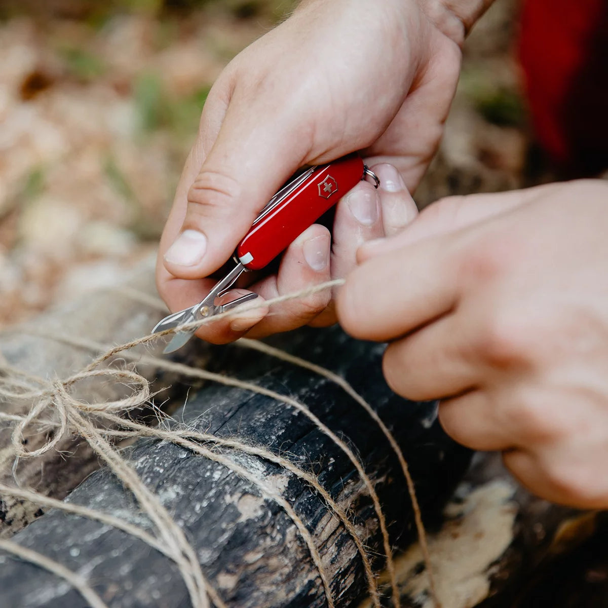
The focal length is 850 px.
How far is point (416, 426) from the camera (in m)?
0.291
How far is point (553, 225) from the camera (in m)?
0.218
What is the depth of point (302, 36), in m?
0.302
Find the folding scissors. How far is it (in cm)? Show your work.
Location: (274, 234)
Edge pixels: (163, 350), (355, 154)
Apparent size = sqrt((355 - 163)^2 + (350 - 154)^2) = 274 px
Physical size ≈ 9.3 cm
Distance = focal length * physical size / apparent size = 850 * 9.3 / 274 = 28.9 cm
